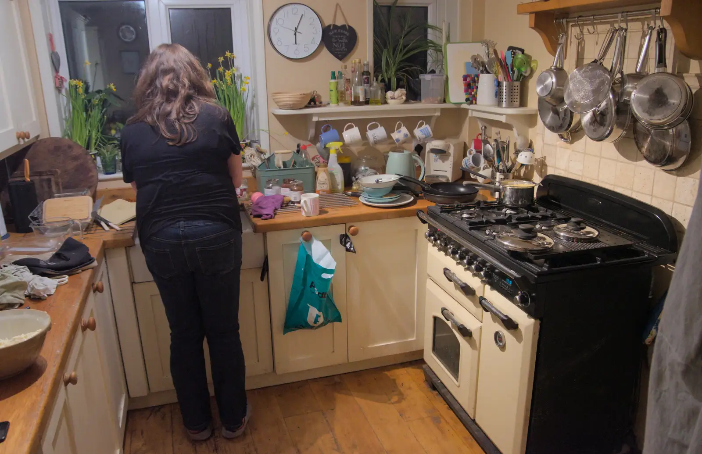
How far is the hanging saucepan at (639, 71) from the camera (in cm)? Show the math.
Edge pixels: (653, 29), (619, 94)
Physical size: about 25.3 cm
Size in pixels = sqrt((653 - 619)^2 + (94 - 29)^2) = 73 px
Focal length: about 540 px
Depth = focal length * physical size / size in pixels = 540 * 25.3 / 73 = 187.2 cm
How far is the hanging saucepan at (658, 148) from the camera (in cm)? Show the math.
Edge pixels: (634, 141), (691, 141)
Physical size: about 19.1 cm
Size in pixels = 691 - 634 = 57 px
Depth = focal length * physical size / size in pixels = 540 * 19.1 / 57 = 180.9 cm
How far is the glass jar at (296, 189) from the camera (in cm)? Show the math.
Edge pixels: (297, 180), (296, 202)
Physical size: about 10.7 cm
Size in pixels = sqrt((297 - 296)^2 + (202 - 180)^2) = 22 px
Depth = focal length * physical size / size in pixels = 540 * 10.7 / 22 = 262.6 cm
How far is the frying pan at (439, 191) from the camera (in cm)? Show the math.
Edge pixels: (399, 180), (478, 190)
Physical size: about 38.2 cm
Size in pixels = sqrt((478 - 399)^2 + (190 - 180)^2) = 80 px
Depth = focal length * physical size / size in pixels = 540 * 38.2 / 80 = 257.9 cm
